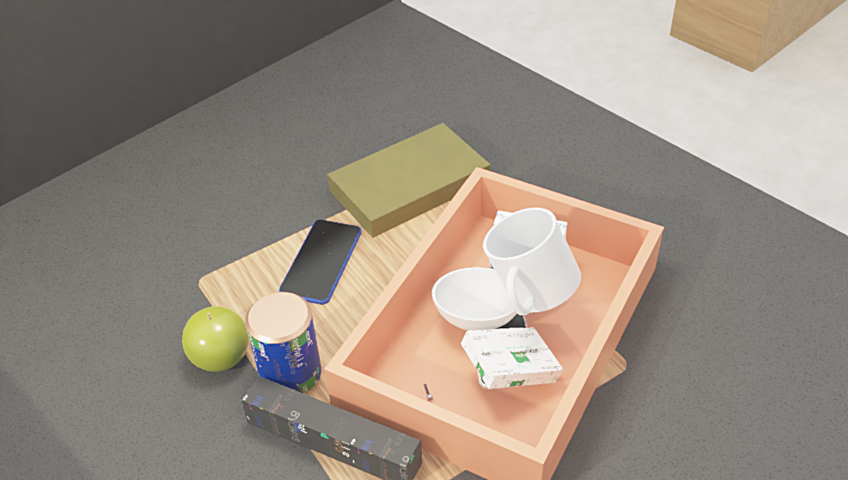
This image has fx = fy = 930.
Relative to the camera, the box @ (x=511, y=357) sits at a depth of 1049 mm.
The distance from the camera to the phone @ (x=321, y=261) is 1232 mm.
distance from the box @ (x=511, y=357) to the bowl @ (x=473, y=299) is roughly 136 mm
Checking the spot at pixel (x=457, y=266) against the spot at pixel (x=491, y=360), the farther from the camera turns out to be the spot at pixel (x=457, y=266).
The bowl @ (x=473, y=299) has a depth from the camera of 1167 mm.
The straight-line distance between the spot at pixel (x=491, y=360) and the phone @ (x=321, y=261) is 308 mm.
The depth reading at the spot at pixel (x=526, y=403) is 1068 mm.
